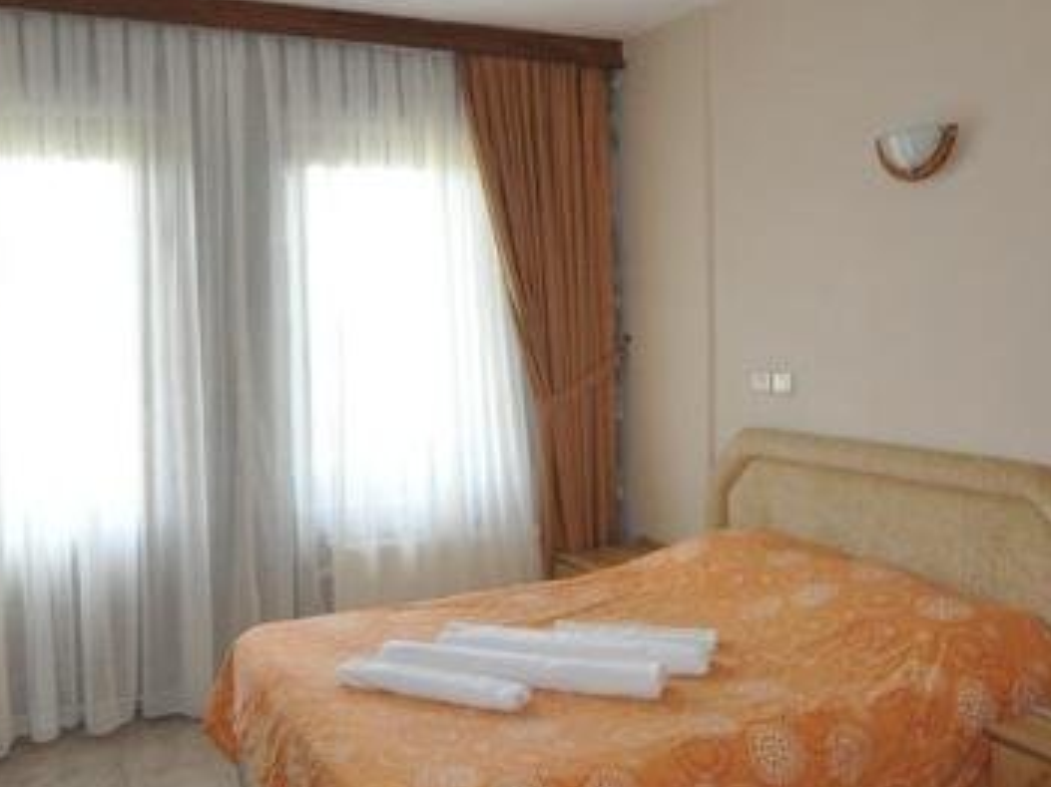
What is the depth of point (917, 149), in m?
3.141
